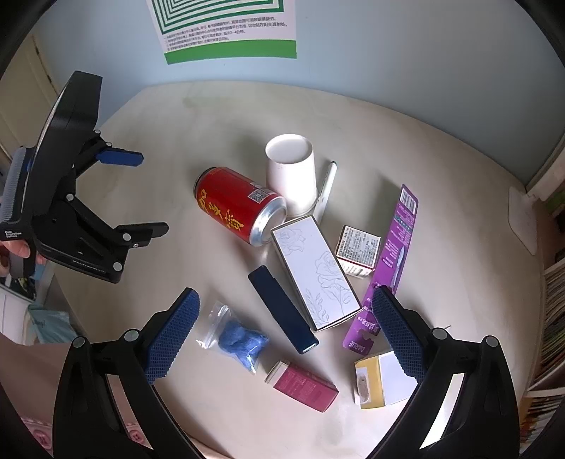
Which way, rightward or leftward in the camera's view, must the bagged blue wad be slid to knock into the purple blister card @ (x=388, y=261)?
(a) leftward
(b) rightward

b

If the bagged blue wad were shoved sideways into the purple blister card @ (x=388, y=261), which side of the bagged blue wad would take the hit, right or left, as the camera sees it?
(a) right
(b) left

a

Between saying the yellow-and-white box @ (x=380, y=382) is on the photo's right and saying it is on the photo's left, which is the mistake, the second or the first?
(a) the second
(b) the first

a

